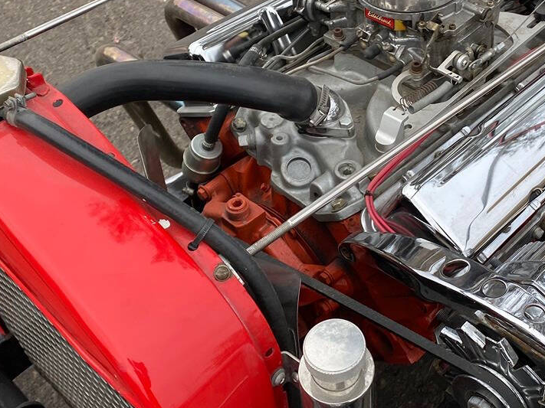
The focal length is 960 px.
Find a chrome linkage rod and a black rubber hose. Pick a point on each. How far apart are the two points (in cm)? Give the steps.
Chrome linkage rod: pixel (472, 96), depth: about 113.5 cm
Black rubber hose: pixel (165, 208), depth: about 96.2 cm
Offset in the image plane: about 34.6 cm
Depth offset = 113.5 - 96.2 = 17.3 cm
Straight-line distance = sqrt(offset in the image plane^2 + depth offset^2) = sqrt(34.6^2 + 17.3^2) = 38.7 cm
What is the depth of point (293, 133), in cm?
123.8
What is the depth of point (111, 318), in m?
0.91
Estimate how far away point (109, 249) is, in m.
0.95
